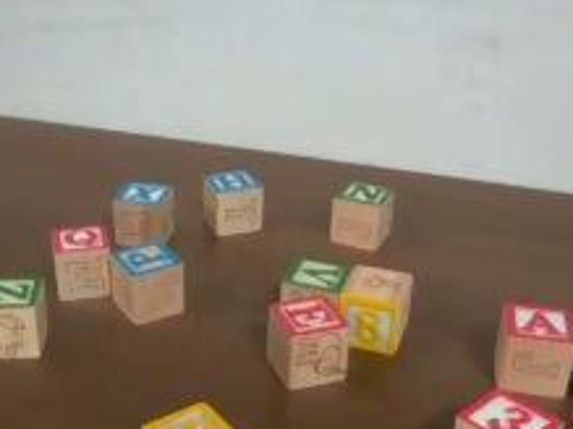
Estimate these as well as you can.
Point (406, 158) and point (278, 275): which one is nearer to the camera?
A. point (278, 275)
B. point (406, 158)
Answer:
A
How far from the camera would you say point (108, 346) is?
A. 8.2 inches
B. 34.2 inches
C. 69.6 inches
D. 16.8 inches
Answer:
D
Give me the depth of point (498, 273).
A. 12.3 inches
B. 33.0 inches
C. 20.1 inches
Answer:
C
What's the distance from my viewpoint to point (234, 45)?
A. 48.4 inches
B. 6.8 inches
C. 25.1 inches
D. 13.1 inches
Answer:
C
